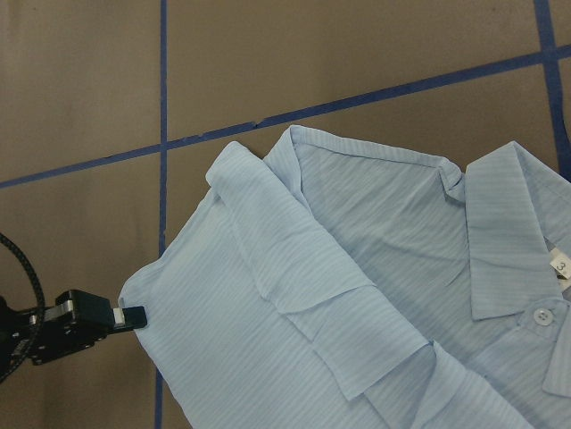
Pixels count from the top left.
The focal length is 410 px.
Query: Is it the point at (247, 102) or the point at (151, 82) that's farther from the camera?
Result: the point at (151, 82)
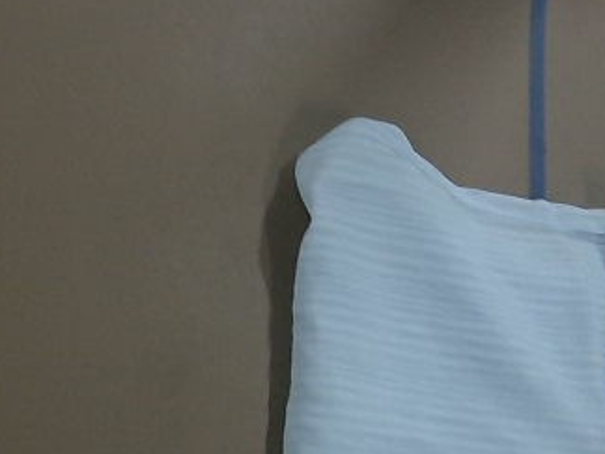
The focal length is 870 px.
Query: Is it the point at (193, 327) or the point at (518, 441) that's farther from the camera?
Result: the point at (518, 441)
